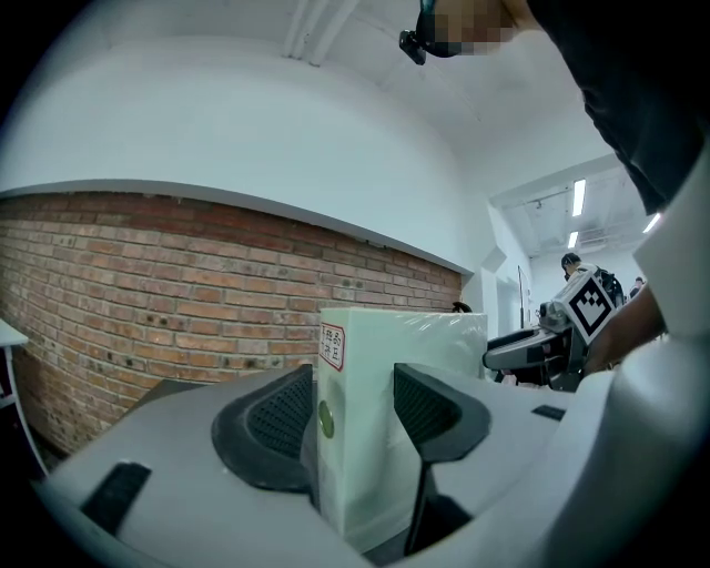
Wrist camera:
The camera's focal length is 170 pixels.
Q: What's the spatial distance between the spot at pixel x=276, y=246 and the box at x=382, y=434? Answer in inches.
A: 27.1in.
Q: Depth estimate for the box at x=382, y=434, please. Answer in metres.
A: 0.105m.
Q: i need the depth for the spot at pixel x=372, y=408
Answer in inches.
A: 4.2in.
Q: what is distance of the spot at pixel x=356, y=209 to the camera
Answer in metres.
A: 0.693m.
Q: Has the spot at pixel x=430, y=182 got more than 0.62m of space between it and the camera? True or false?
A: True.
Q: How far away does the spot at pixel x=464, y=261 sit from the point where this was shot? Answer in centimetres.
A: 116.9cm.
